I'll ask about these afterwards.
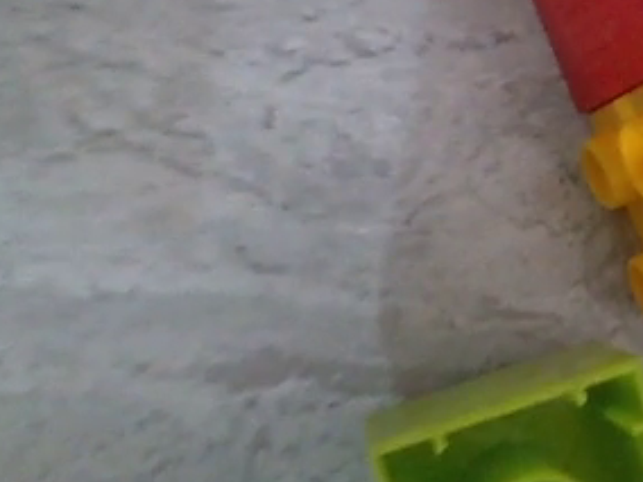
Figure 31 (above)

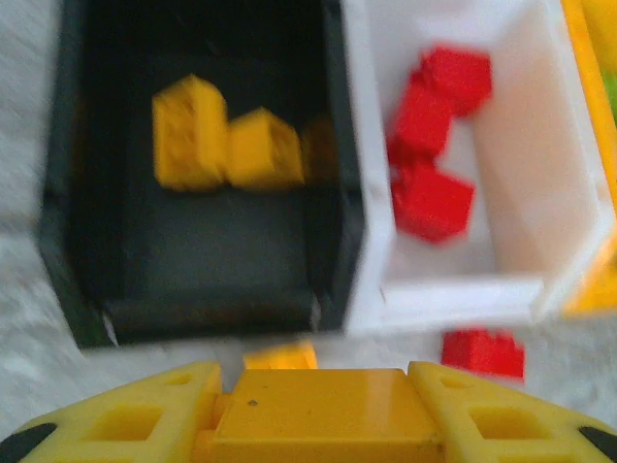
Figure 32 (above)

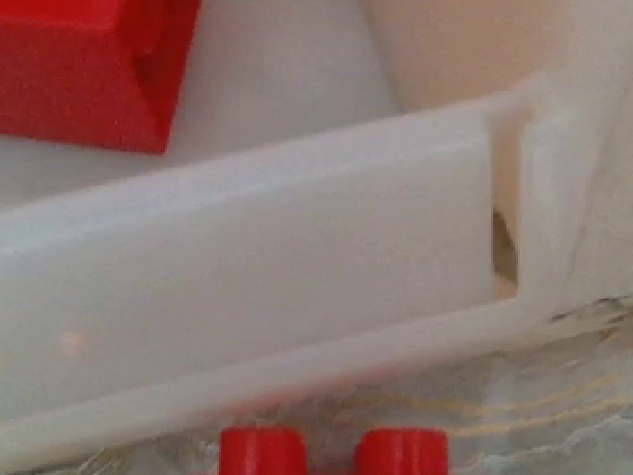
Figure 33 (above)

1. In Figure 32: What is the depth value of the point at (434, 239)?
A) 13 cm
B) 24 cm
B
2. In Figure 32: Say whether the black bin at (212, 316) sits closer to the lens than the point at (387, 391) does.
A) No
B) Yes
A
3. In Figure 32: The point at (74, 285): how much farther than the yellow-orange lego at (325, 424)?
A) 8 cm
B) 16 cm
A
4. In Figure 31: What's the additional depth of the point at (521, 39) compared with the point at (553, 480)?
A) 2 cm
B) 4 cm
A
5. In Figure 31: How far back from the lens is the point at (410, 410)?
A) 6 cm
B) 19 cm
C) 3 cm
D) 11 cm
D
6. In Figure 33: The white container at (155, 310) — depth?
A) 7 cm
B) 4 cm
A
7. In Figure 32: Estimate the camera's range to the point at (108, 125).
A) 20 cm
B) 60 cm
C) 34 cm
A
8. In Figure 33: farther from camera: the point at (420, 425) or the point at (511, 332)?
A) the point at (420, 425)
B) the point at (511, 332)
A
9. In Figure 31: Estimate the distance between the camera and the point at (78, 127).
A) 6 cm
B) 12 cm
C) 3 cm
B
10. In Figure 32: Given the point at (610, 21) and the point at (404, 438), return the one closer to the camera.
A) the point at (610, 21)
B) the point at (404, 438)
B
